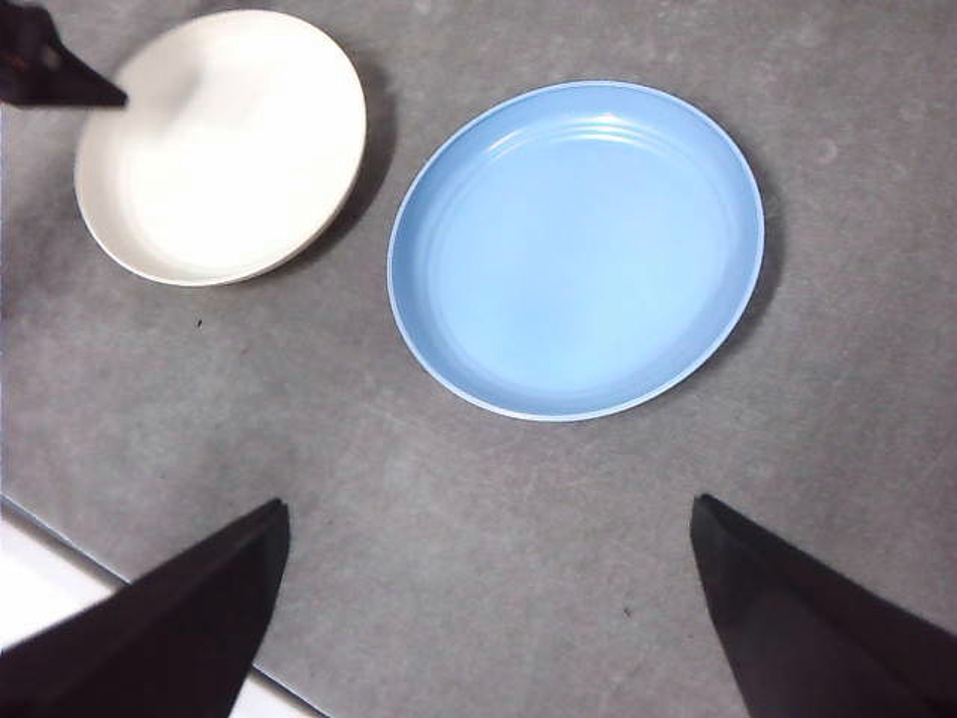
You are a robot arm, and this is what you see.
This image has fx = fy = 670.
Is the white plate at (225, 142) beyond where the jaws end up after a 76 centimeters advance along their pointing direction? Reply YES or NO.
NO

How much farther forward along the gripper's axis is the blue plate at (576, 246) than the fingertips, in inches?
10.7 inches.

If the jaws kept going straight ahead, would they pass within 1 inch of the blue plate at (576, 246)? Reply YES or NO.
NO

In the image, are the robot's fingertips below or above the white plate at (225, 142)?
In the image, the robot's fingertips are below the white plate at (225, 142).

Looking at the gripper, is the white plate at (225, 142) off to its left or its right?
That's left.

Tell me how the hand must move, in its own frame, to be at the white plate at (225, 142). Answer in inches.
It's 7.4 inches left, 1.6 inches up and 15.7 inches forward.

